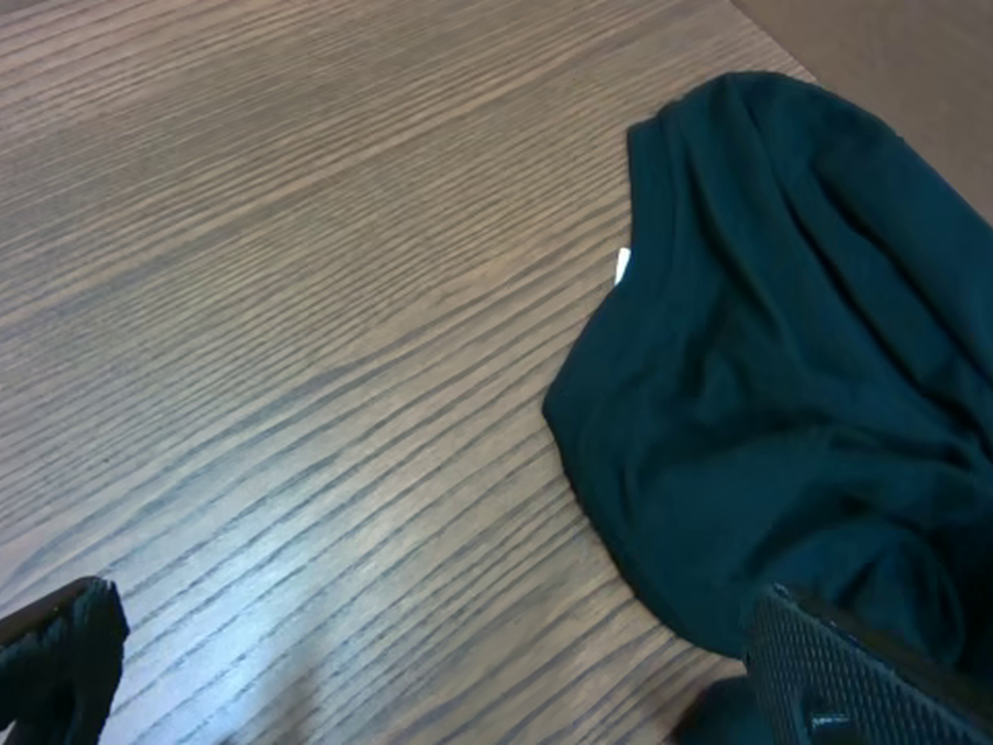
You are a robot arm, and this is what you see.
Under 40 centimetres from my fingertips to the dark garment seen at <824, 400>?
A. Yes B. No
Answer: A. Yes
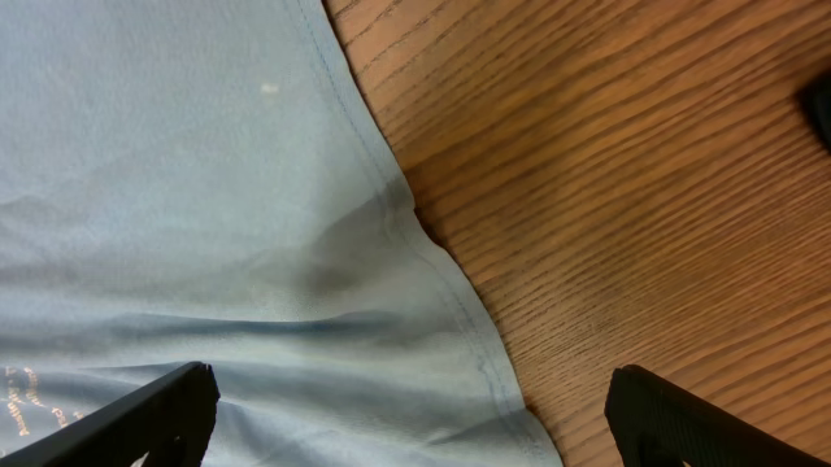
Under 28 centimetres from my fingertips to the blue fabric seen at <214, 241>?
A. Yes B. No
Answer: A. Yes
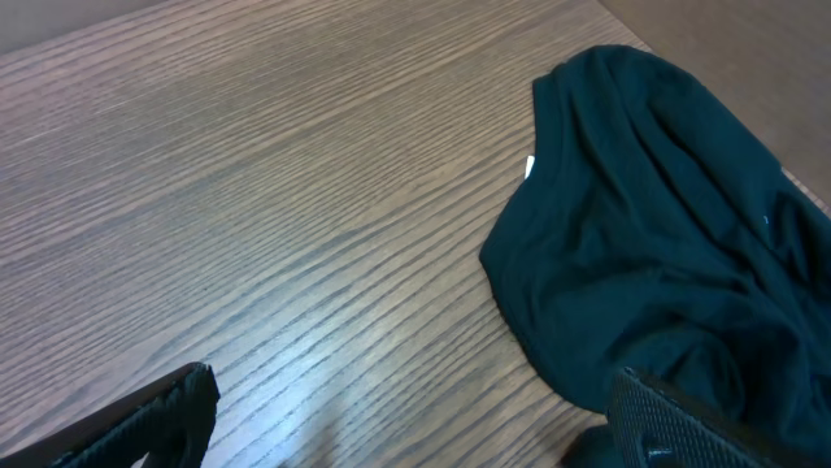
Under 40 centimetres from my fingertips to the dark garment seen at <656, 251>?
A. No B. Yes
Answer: B. Yes
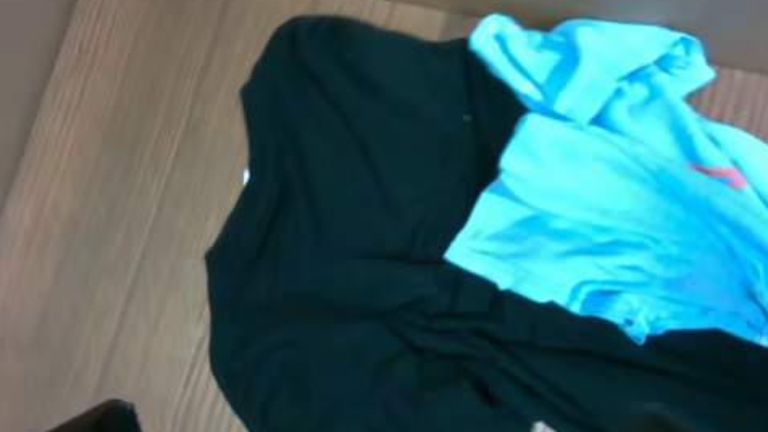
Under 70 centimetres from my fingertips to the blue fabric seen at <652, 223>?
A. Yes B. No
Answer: A. Yes
